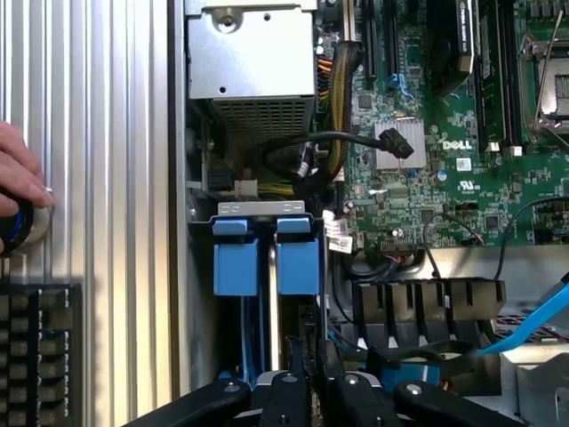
[INFO] the spot at <188, 348> range from camera: 16.3 cm
[INFO] the spot at <188, 348> distance from the spot at <269, 103>: 12.7 cm
[INFO] camera depth of the spot at <46, 294>: 30.7 cm
[INFO] camera-to-spot at <345, 271> distance: 31.5 cm
[INFO] lens-to-spot at <172, 150> distance: 16.8 cm
[INFO] farther target (the spot at <269, 103>, the spot at <497, 248>): The spot at <497, 248>
[INFO] the spot at <497, 248> distance from the spot at <345, 271>: 14.6 cm
